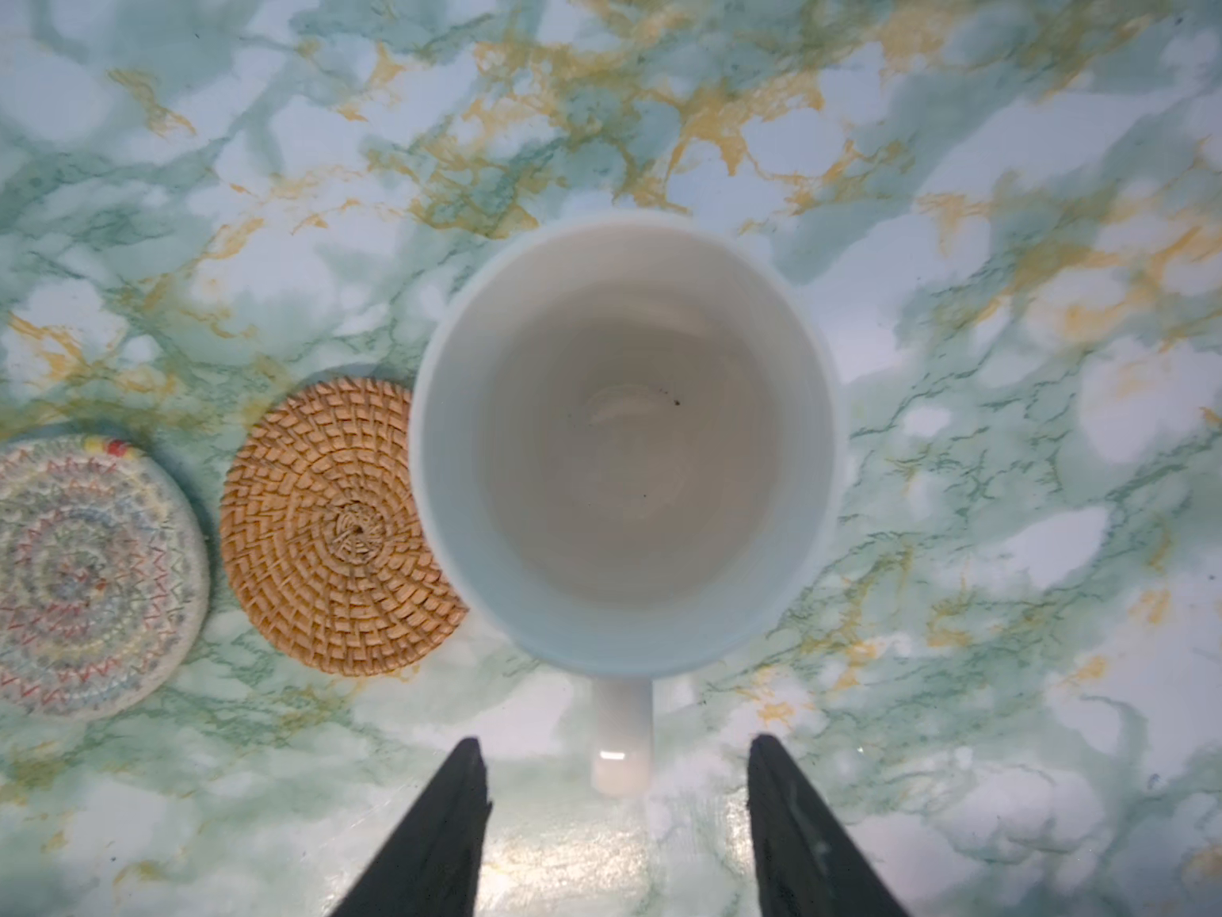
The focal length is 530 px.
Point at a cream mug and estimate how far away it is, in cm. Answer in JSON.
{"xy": [621, 445], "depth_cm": 20.1}
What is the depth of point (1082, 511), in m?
0.202
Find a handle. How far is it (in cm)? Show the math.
Position in the image: (621, 725)
Edge pixels: (592, 737), (653, 737)
Apparent size = 653 − 592 = 61 px
Physical size ≈ 2.4 cm
Depth = focal length × physical size ÷ apparent size = 530 × 2.4 ÷ 61 = 20.9 cm
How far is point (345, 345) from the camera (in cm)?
20.9
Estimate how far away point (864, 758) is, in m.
0.205
